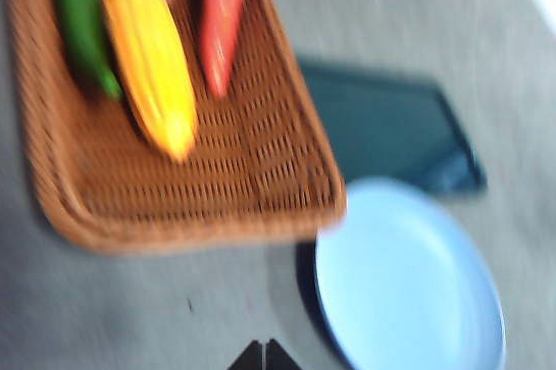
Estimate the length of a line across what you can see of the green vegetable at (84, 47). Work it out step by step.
Real span ≈ 2.7 cm
Endpoints: (67, 52), (107, 42)
Span in pixels = √((107 - 67)² + (52 - 42)²) = 41 px
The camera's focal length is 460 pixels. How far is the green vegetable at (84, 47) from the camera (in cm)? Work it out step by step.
Distance = focal length × real span / span in pixels = 460 × 2.7 / 41 = 30.3 cm
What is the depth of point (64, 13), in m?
0.316
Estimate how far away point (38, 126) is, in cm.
23.7
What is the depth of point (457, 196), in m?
0.512
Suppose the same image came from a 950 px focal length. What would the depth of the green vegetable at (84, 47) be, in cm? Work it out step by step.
Distance = focal length × real span / span in pixels = 950 × 2.7 / 41 = 62.6 cm
